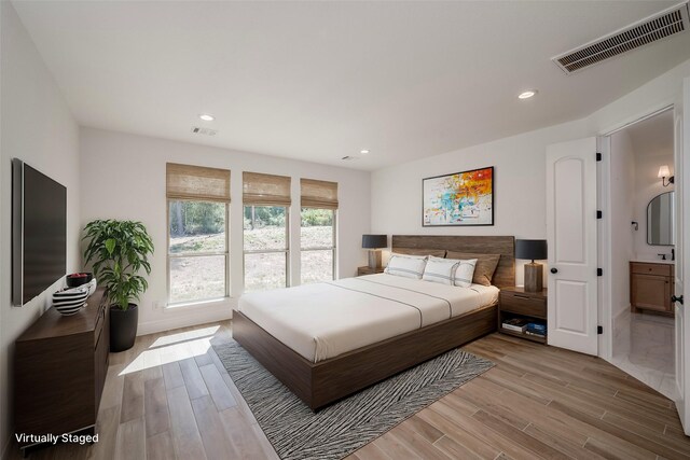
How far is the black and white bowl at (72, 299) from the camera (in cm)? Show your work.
Edges: (52, 298), (88, 298)
Actual span ≈ 26.6 cm
Span in the image = 88 − 52 = 36 px
Focal length ≈ 290 px
Distance = focal length × actual span / span in the image = 290 × 26.6 / 36 = 214.3 cm
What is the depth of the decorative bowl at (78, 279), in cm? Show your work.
Edges: (65, 281), (93, 276)
Actual span ≈ 24.3 cm
Span in the image = √((93 − 65)² + (281 − 276)²) = 28 px
Distance = focal length × actual span / span in the image = 290 × 24.3 / 28 = 251.7 cm
